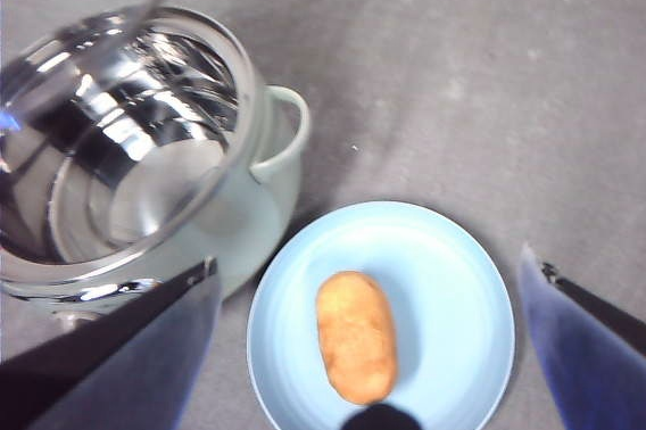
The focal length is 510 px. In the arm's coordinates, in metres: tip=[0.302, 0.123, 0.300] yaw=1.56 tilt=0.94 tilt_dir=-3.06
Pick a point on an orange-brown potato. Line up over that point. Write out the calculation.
Orange-brown potato: pixel (356, 336)
Going straight down, the gripper lands at: (417, 419)
Offset right in the image ~ -0.037 m
Offset up in the image ~ 0.046 m
Image right, in the arm's axes = (cos(yaw), sin(yaw)) = (cos(1.56), sin(1.56)) = (0.011, 1.000)
Image up, in the arm's axes = (-sin(yaw), cos(yaw)) = (-1.000, 0.011)
Move = offset right * image right + offset up * image up = -0.037 * (0.011, 1.000) + 0.046 * (-1.000, 0.011) = (-0.046, -0.036) m
Target = tip + move = (0.302, 0.123) + (-0.046, -0.036) = (0.256, 0.087) m
Length of the move = sqrt((-0.046)**2 + (-0.036)**2) = 0.058 m
Lined up before the move (within 0.02 m)? 0.058 >= 0.02, so no
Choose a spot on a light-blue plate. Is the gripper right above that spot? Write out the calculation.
Light-blue plate: pixel (455, 288)
Going straight down, the gripper lands at: (417, 419)
Offset right in the image ~ 0.035 m
Offset up in the image ~ 0.093 m
Image right, in the arm's axes = (cos(yaw), sin(yaw)) = (cos(1.56), sin(1.56)) = (0.011, 1.000)
Image up, in the arm's axes = (-sin(yaw), cos(yaw)) = (-1.000, 0.011)
Move = offset right * image right + offset up * image up = 0.035 * (0.011, 1.000) + 0.093 * (-1.000, 0.011) = (-0.093, 0.036) m
Target = tip + move = (0.302, 0.123) + (-0.093, 0.036) = (0.209, 0.159) m
Length of the move = sqrt((-0.093)**2 + 0.036**2) = 0.100 m
Lined up (within 0.02 m)? 0.100 >= 0.02, so no
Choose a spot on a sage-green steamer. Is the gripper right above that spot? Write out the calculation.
Sage-green steamer: pixel (267, 201)
Going straight down, the gripper lands at: (417, 419)
Offset right in the image ~ -0.105 m
Offset up in the image ~ 0.141 m
Image right, in the arm's axes = (cos(yaw), sin(yaw)) = (cos(1.56), sin(1.56)) = (0.011, 1.000)
Image up, in the arm's axes = (-sin(yaw), cos(yaw)) = (-1.000, 0.011)
Move = offset right * image right + offset up * image up = -0.105 * (0.011, 1.000) + 0.141 * (-1.000, 0.011) = (-0.142, -0.103) m
Target = tip + move = (0.302, 0.123) + (-0.142, -0.103) = (0.160, 0.020) m
Length of the move = sqrt((-0.142)**2 + (-0.103)**2) = 0.175 m
Lined up (within 0.02 m)? 0.175 >= 0.02, so no
